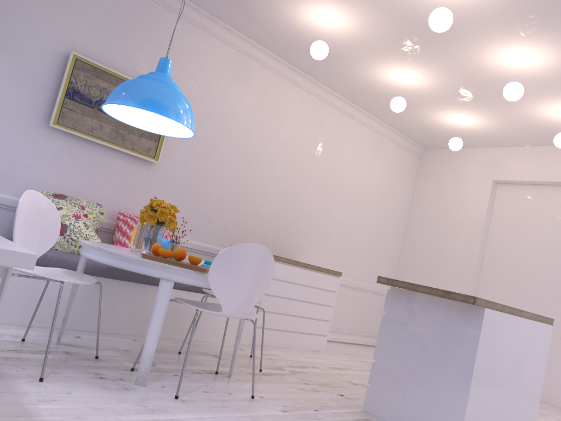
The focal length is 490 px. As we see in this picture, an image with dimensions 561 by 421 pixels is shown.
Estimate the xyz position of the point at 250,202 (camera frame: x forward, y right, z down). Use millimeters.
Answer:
(5212, -320, -91)

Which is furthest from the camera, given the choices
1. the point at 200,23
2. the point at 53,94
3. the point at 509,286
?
the point at 509,286

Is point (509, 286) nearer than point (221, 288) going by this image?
No

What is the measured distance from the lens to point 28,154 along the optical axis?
12.4 ft

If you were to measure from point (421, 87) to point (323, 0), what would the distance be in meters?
1.70

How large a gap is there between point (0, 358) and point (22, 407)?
638 mm

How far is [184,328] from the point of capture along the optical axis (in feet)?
12.9

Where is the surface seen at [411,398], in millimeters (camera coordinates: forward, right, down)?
(2859, 772, 1108)

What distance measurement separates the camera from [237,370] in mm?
3310

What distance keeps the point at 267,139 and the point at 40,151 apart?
7.55 ft

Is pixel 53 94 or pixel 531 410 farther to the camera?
pixel 53 94

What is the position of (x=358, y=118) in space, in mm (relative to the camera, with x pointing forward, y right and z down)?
(6221, 993, -1182)

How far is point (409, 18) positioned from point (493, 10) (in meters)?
0.64

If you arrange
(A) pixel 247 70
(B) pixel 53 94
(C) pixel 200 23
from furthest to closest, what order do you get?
(A) pixel 247 70
(C) pixel 200 23
(B) pixel 53 94

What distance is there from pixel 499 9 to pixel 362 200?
322 centimetres

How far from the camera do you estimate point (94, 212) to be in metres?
3.84

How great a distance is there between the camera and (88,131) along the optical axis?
3991mm

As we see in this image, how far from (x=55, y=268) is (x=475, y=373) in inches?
95.3

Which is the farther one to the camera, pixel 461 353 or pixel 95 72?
pixel 95 72

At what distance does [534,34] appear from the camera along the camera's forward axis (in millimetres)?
3735

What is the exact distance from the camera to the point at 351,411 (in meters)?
2.97

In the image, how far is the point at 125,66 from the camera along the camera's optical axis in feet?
13.8

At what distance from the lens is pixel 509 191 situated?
247 inches
